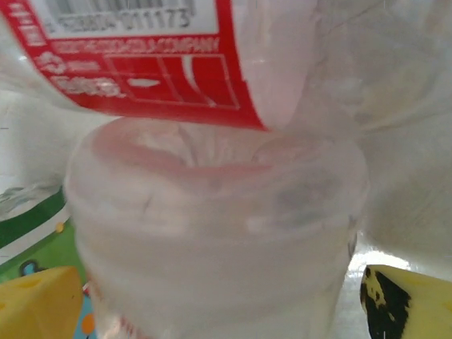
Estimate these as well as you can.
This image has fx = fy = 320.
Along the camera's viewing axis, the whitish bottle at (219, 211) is 11 centimeters out.
